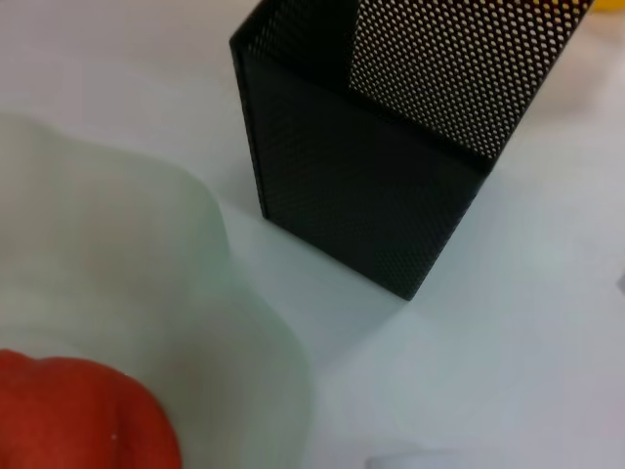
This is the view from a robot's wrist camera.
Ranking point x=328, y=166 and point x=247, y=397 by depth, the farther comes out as point x=247, y=397.
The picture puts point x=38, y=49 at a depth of 0.290 m.
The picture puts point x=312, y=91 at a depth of 0.148 m.
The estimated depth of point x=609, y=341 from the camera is 0.236 m.
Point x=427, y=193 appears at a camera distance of 0.156 m.
